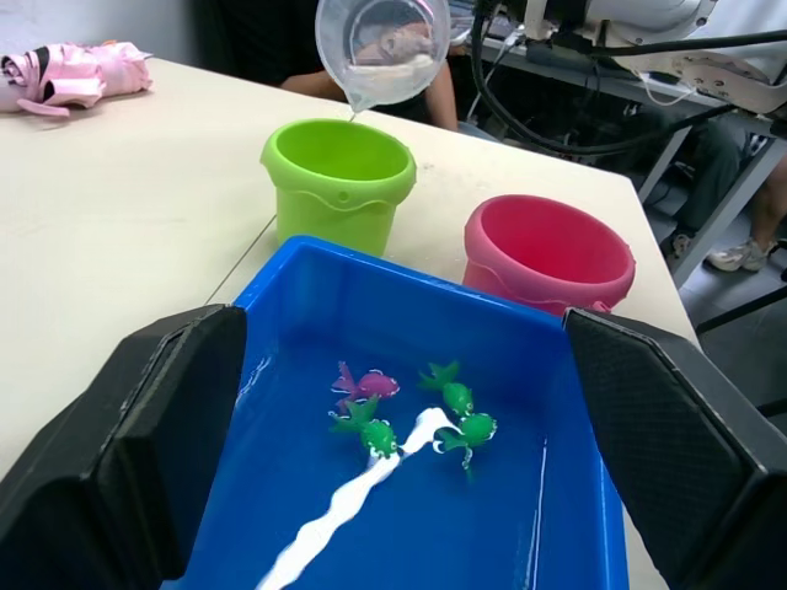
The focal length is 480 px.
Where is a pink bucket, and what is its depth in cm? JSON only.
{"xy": [583, 263], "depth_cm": 34.9}
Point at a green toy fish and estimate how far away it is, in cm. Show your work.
Position in the image: (378, 436)
Edge pixels: (351, 402), (373, 455)
Apparent size = sqrt((373 - 351)^2 + (455 - 402)^2) = 57 px
Physical size ≈ 3.1 cm
Depth = focal length * physical size / apparent size = 480 * 3.1 / 57 = 26.1 cm
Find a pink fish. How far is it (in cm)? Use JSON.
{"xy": [373, 384], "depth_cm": 27.9}
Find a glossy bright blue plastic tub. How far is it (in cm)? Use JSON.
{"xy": [536, 521], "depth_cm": 23.3}
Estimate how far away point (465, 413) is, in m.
0.270
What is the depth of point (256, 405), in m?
0.262
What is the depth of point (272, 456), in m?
0.239
